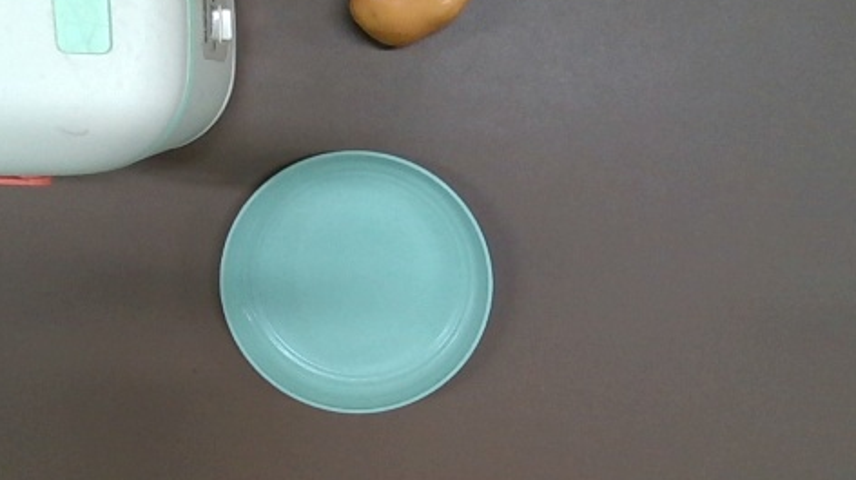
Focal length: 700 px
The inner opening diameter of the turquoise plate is 0.183 m.
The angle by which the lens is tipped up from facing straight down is 12 deg.
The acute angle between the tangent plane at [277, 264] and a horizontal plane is 8 deg.
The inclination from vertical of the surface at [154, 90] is 39 deg.
